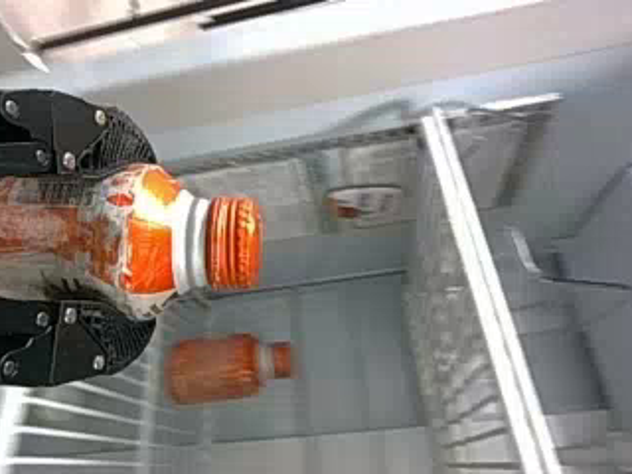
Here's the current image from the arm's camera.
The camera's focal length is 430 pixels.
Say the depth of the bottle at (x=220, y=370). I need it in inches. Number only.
16.8
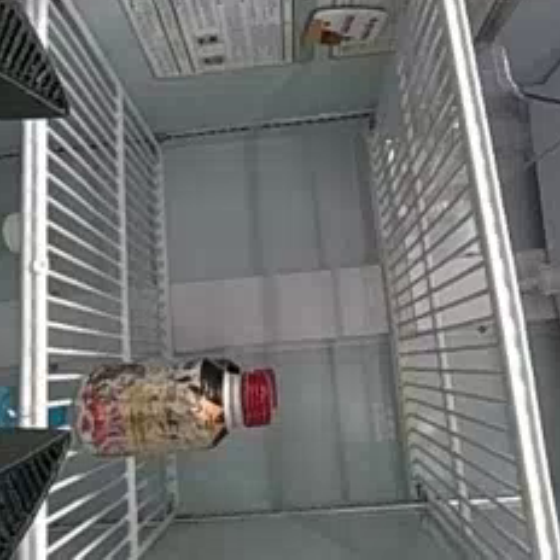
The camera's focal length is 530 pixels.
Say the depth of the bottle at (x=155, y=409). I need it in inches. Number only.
13.7
